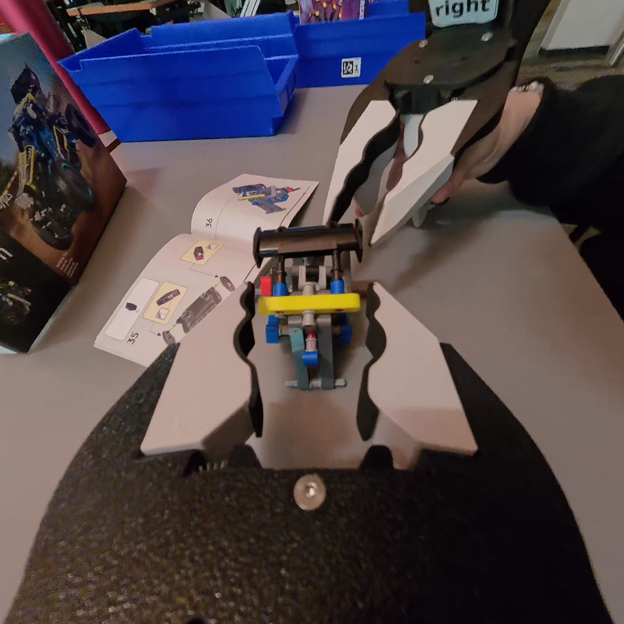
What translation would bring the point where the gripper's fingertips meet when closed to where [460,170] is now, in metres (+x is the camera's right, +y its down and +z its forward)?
(0.102, -0.083, 0.027)

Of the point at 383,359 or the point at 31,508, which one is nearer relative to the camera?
the point at 383,359

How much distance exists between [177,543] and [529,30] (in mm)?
1163

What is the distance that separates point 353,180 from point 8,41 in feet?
1.03

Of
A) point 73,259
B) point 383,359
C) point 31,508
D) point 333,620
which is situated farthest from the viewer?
point 73,259

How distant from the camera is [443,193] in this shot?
0.19 m

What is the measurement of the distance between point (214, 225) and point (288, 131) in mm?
253

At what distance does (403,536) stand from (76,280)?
12.65 inches

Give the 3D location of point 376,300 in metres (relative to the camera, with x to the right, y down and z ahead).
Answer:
(0.029, -0.005, 0.119)

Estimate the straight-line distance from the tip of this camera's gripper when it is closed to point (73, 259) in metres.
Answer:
0.25

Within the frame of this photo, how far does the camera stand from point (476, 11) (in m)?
0.16

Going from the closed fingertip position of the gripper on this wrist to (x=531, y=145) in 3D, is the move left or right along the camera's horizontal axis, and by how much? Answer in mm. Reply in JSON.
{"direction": "right", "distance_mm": 183}

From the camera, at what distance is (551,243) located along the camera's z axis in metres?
0.23

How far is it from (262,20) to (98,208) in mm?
430

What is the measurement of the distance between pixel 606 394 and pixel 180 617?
9.09 inches

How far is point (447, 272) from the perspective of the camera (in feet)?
0.73

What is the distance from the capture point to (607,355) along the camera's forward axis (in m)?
0.17

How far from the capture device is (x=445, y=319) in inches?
7.74

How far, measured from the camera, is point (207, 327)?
100mm

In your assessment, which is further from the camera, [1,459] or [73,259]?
[73,259]

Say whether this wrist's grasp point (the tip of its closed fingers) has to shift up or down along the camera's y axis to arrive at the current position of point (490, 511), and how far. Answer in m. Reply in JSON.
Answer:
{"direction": "down", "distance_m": 0.053}

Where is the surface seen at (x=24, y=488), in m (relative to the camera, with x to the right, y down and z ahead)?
(-0.169, 0.103, 0.153)

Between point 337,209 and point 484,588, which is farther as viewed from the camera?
point 337,209

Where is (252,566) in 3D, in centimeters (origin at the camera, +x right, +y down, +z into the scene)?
(-0.9, 4.0, 4.1)

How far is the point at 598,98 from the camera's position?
0.661 ft

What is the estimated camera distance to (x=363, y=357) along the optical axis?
0.18 meters

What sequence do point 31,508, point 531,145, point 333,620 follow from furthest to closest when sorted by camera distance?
point 531,145 → point 31,508 → point 333,620
